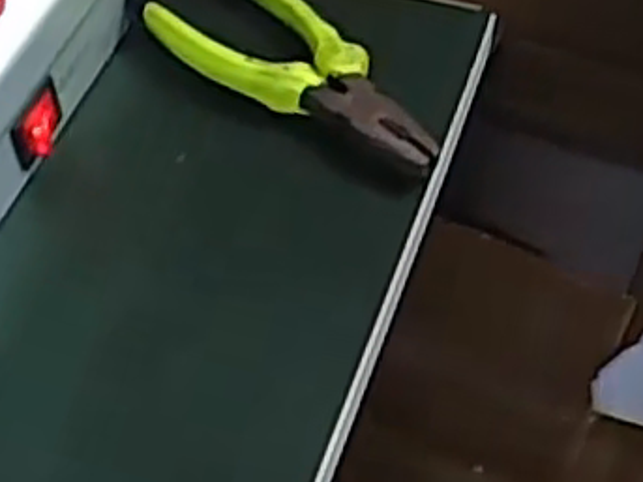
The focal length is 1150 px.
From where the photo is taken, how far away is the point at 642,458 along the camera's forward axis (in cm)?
88.4

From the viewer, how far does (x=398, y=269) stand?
433mm

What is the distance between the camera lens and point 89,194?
467 millimetres

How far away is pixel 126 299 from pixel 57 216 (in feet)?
0.164

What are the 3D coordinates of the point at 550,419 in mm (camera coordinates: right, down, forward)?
(150, 117, 769)

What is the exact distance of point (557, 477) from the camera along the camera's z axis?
0.888 m

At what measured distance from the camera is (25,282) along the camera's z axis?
441 millimetres

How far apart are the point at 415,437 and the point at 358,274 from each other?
487 mm

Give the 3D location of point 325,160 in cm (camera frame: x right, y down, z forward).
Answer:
(0.2, -3.3, 46.2)

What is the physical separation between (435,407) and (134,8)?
0.409 metres

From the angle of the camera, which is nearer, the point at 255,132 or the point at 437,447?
the point at 255,132

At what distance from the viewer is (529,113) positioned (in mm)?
1029

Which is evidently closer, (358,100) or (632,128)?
(358,100)

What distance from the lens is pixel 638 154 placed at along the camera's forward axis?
3.229ft

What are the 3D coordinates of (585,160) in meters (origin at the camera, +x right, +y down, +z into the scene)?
(0.236, -0.072, 1.027)

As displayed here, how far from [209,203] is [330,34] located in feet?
0.293

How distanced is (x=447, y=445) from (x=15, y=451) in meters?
0.548

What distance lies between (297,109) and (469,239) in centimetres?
23.7

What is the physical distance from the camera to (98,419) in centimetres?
41.0

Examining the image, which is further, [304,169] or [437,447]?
[437,447]

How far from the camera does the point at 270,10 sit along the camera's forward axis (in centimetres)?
51.9
